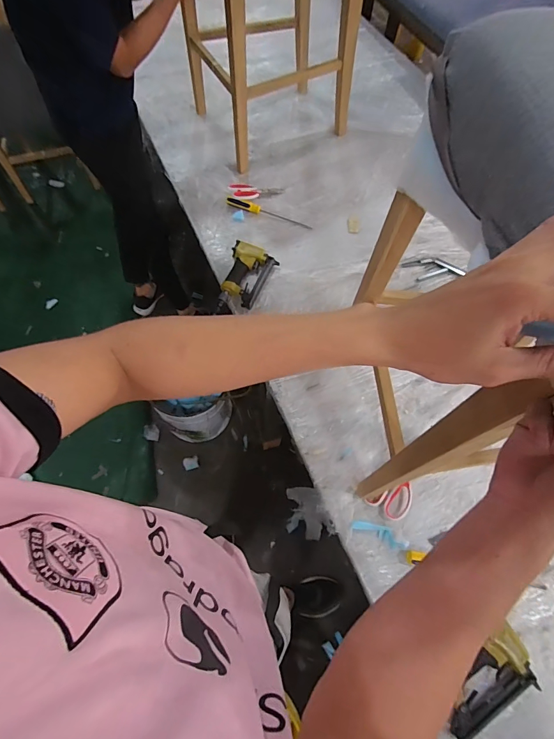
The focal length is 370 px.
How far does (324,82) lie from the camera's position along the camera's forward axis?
1.541 meters

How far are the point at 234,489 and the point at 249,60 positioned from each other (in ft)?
6.274

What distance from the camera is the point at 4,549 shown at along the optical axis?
0.579ft

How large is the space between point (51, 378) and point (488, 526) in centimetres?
33.9

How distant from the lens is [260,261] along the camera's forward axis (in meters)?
1.073

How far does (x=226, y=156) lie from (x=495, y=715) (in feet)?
5.305

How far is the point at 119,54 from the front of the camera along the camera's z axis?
889mm

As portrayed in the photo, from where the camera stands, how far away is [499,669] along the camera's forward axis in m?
0.692

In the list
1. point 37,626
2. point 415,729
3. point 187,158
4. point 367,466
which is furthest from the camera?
point 187,158

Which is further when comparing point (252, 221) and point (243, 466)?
point (243, 466)

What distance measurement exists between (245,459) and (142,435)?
1.348 feet

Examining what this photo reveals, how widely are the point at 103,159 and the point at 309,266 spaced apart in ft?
2.269

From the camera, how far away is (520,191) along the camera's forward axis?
0.957 ft

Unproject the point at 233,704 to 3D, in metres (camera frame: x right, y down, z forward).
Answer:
(-0.026, 0.206, 0.229)

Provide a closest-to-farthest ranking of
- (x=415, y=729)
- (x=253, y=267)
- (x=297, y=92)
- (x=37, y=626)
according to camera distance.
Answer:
(x=37, y=626), (x=415, y=729), (x=253, y=267), (x=297, y=92)

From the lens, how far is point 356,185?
125.3cm

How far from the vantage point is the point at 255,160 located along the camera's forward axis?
1.317m

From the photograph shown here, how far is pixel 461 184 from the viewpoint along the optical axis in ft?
1.221

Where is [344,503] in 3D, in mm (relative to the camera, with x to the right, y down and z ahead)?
(149, 293, 817)

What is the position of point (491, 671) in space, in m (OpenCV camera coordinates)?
(0.398, 0.560, 0.691)

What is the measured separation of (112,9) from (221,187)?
46.8 centimetres

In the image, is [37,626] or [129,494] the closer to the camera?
[37,626]
